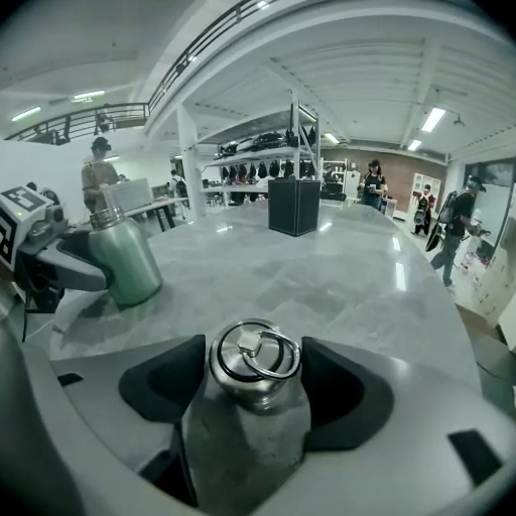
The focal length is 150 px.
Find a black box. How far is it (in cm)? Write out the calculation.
Position in the image: (294, 202)
Edge pixels: (294, 180), (294, 235)
Apparent size = 235 - 180 = 55 px
Actual size ≈ 11.2 cm
Depth = focal length * actual size / apparent size = 150 * 11.2 / 55 = 30.5 cm
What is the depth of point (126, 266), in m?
0.144
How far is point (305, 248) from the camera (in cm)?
27.2
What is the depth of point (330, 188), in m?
2.474
